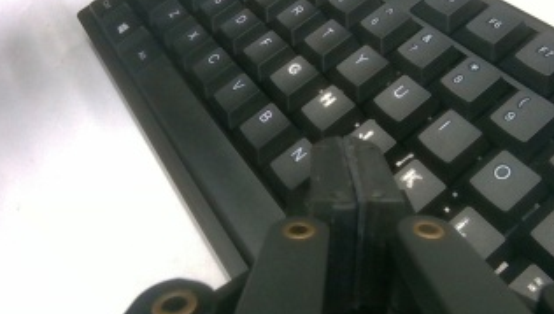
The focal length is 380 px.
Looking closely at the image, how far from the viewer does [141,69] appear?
0.520 feet

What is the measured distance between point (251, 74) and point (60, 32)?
136 millimetres

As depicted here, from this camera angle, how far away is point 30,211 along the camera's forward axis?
16.2 cm

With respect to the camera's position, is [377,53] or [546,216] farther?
[377,53]

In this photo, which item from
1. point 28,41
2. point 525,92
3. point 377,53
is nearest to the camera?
point 525,92

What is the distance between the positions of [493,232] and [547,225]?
1.3 centimetres

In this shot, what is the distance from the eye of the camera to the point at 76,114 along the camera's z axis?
0.596 feet

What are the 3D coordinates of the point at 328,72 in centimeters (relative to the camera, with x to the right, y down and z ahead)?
(1.8, -3.0, 13.2)

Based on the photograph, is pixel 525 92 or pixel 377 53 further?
pixel 377 53

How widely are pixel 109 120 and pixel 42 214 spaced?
0.151 feet

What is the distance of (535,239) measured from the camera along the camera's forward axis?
87 millimetres

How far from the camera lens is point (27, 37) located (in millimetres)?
221

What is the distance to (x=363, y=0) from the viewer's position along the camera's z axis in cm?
13.8

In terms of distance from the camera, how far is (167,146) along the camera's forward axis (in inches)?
5.53

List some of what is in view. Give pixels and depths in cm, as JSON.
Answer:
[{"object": "keyboard", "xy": [426, 81], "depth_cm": 11.8}]

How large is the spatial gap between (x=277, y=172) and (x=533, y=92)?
0.081 m

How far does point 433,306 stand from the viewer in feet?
0.171

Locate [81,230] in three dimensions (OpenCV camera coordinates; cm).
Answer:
(-7.3, 2.8, 15.1)
